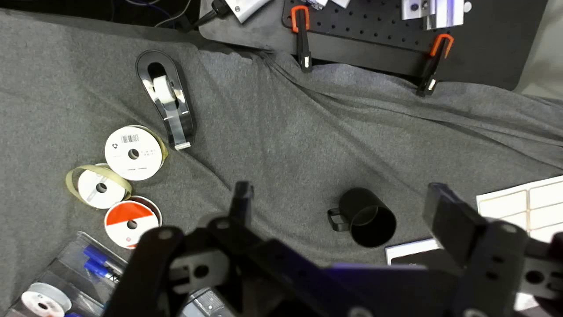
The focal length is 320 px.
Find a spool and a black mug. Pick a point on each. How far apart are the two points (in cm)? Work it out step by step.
Spool: pixel (45, 300), depth ~ 58.9 cm
Black mug: pixel (358, 207), depth ~ 58.0 cm
Difference across the image ~ 59.3 cm
Depth difference = 58.9 - 58.0 = 0.9 cm
Total distance = sqrt(difference across the image**2 + depth difference**2) = sqrt(59.3**2 + 0.9**2) = 59.3 cm
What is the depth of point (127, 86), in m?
0.573
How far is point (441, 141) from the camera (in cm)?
62.6
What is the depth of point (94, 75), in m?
0.565
